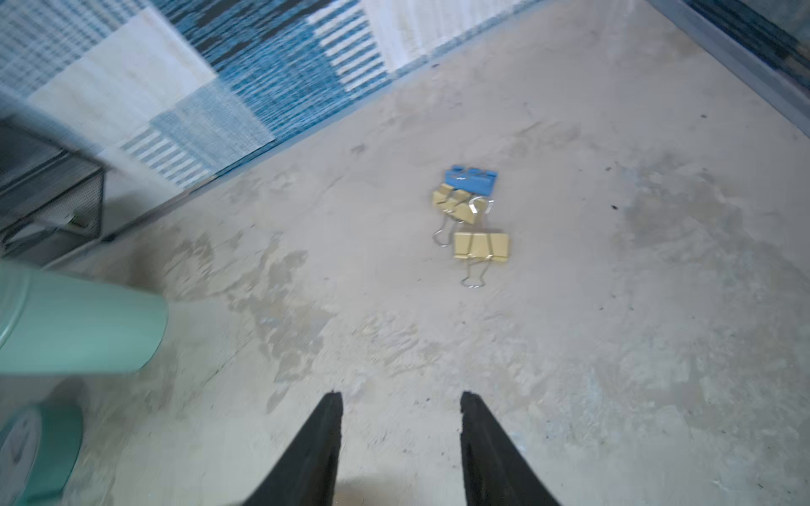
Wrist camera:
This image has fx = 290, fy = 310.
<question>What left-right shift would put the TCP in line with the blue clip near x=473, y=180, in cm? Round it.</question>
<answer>8 cm right</answer>
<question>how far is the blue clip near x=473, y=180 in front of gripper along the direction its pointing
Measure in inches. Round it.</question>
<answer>About 9 in</answer>
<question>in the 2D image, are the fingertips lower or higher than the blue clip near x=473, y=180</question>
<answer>Lower</answer>
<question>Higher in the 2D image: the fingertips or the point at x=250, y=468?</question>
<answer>The fingertips</answer>
